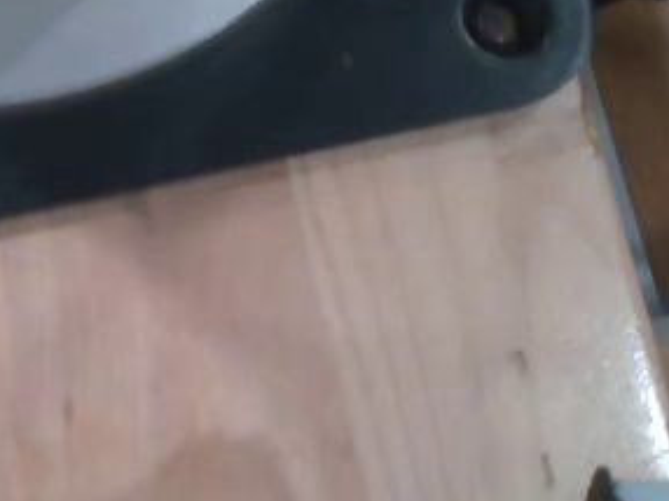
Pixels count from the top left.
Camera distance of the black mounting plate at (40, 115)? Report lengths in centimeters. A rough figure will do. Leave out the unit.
16
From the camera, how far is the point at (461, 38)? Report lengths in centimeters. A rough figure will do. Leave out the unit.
19
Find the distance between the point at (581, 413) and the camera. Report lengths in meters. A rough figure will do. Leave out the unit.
0.19
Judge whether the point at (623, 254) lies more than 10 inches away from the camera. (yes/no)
no
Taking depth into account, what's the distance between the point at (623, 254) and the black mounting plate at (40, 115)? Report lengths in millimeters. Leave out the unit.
81
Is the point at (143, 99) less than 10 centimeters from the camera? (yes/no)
no
